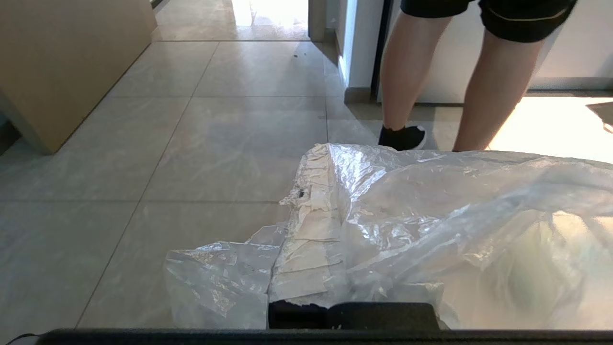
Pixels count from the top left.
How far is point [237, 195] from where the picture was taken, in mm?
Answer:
About 1003 mm
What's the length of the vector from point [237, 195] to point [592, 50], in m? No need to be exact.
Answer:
About 1.60 m
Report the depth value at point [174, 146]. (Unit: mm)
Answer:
About 1173 mm
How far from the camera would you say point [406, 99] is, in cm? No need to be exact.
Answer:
About 87 cm
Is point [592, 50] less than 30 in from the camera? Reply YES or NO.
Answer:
NO
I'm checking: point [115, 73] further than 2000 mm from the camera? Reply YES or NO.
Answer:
NO
